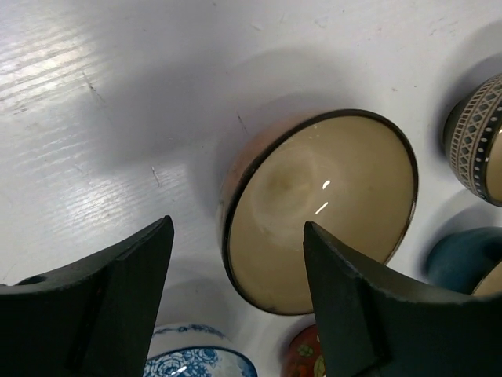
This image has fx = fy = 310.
- Left of the end effector or right of it, where's the tan bowl at (x=337, y=169)?
- right
